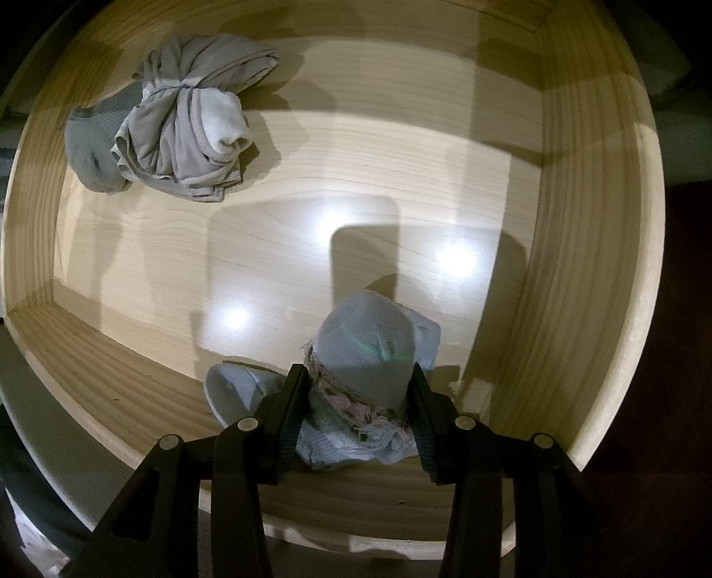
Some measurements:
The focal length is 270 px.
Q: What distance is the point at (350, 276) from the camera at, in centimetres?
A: Roughly 12.4 centimetres.
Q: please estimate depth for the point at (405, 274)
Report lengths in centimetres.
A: Estimated at 12.1 centimetres.
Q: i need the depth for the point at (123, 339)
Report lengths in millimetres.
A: Around 147 millimetres.
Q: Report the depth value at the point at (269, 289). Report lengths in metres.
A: 0.129 metres from the camera.
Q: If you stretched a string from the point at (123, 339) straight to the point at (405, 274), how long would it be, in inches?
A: About 7.7 inches, straight-line.
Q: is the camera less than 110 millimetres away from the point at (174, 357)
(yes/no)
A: No
